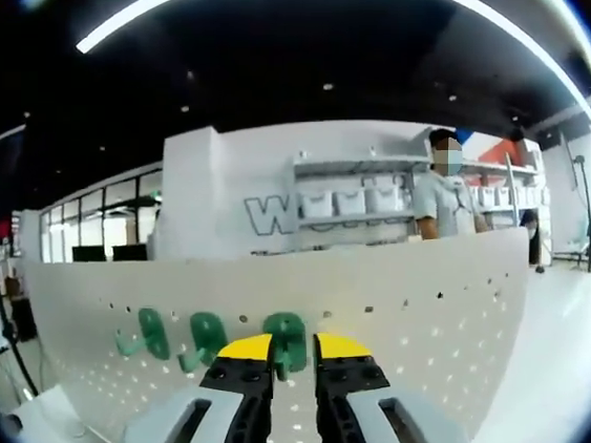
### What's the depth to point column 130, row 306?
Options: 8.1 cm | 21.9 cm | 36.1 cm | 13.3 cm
13.3 cm

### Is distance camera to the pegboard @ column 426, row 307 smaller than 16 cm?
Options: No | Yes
Yes

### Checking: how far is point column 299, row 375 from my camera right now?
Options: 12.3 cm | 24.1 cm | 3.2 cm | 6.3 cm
12.3 cm

